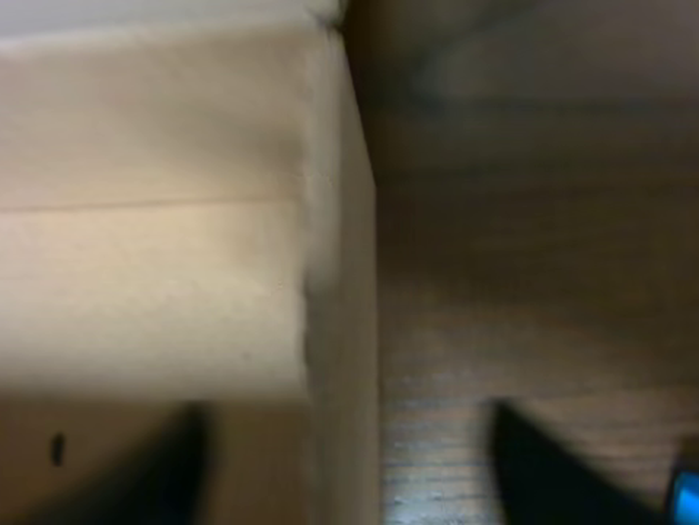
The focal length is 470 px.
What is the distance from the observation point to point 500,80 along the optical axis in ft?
0.57

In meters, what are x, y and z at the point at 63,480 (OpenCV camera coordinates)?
(-0.107, 0.081, 0.174)

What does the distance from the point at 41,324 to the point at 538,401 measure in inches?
7.37

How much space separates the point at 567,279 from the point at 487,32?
0.10 meters

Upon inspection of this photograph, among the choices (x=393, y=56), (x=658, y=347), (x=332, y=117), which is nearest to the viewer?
(x=332, y=117)

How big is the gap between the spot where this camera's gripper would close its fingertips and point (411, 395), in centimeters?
7.4

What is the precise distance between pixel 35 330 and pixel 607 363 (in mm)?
211

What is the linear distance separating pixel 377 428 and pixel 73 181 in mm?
128

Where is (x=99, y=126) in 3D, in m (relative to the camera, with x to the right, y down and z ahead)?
(-0.059, -0.032, 0.109)

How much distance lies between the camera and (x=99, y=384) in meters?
0.18

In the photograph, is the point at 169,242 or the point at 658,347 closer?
the point at 658,347

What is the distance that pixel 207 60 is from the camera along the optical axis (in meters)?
0.09

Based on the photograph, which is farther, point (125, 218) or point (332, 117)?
point (125, 218)

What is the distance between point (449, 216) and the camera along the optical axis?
169mm

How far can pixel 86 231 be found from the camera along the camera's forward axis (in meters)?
0.18

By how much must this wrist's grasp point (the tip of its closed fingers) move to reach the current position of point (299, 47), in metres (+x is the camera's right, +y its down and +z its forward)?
(-0.007, -0.071, -0.015)

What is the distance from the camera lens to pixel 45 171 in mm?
137

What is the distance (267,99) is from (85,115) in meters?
0.04

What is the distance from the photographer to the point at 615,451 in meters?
0.15

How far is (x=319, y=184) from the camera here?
7.5cm

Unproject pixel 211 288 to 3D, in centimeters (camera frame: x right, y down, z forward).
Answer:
(-5.2, 0.9, 17.7)

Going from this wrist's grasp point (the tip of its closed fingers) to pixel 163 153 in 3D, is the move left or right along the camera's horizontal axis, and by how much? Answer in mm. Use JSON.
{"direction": "left", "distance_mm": 48}

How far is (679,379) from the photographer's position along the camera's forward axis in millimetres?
155

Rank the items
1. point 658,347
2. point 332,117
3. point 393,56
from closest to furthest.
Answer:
1. point 332,117
2. point 658,347
3. point 393,56

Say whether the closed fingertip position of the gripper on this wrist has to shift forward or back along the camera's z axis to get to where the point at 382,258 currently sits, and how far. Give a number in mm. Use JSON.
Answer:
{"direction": "forward", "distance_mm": 76}

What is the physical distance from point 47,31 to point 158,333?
4.65 inches
